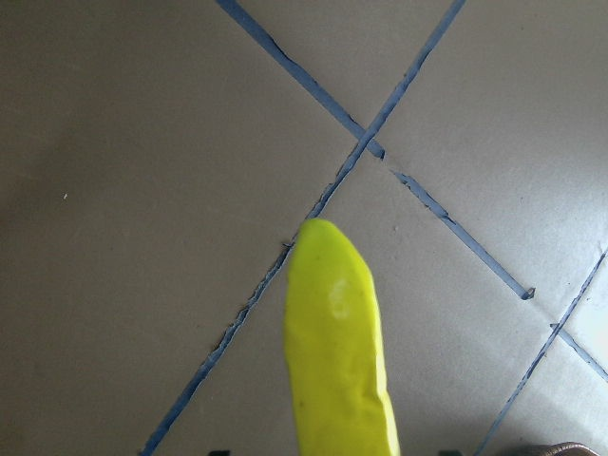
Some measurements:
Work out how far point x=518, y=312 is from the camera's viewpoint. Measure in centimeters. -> 52.4 centimeters
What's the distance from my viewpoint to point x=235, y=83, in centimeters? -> 31.4 centimeters
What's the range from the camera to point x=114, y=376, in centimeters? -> 32.9 centimeters
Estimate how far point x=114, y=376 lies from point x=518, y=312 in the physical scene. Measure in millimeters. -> 440 millimeters
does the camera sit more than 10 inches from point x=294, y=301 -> No
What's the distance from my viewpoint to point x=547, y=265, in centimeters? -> 52.7 centimeters
